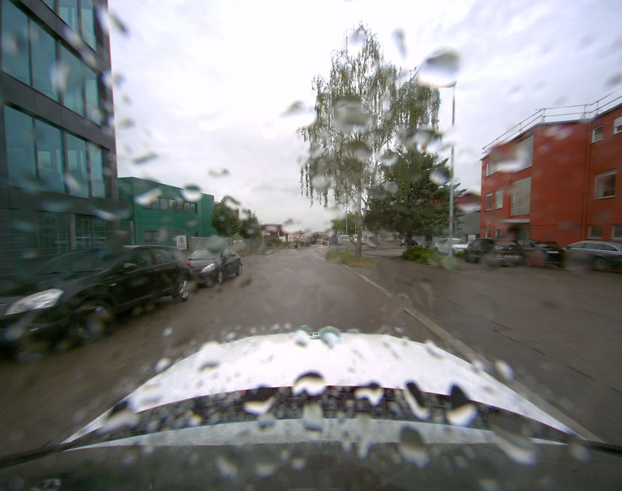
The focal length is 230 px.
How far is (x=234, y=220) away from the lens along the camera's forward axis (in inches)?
1337

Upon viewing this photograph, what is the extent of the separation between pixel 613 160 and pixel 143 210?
3925cm

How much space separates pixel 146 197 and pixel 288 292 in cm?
2736

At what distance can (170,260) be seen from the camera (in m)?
6.32

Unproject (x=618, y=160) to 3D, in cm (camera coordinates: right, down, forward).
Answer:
(1823, -499, 1402)

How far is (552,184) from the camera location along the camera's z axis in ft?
53.7

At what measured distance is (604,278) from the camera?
913cm

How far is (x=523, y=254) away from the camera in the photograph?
12196 mm

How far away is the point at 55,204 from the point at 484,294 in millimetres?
17209

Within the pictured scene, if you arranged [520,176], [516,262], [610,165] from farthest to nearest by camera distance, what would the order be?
[520,176] → [610,165] → [516,262]

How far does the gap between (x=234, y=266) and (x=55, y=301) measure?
6.81 metres

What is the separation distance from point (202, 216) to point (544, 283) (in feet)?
123

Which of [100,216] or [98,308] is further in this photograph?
[100,216]

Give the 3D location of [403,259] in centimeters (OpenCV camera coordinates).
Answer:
(597, 102, 1578)

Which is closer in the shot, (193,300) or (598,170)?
(193,300)

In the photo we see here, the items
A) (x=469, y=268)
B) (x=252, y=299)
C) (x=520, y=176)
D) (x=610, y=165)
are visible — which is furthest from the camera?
(x=520, y=176)

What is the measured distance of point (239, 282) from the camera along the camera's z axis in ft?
30.5

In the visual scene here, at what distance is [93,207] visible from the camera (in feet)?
41.4

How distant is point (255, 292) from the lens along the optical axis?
24.5ft

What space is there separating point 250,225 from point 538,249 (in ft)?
131

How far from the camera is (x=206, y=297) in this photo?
689 cm

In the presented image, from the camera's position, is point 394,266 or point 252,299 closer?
point 252,299

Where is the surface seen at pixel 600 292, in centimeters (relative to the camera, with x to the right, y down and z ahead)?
(736, 124, 601)
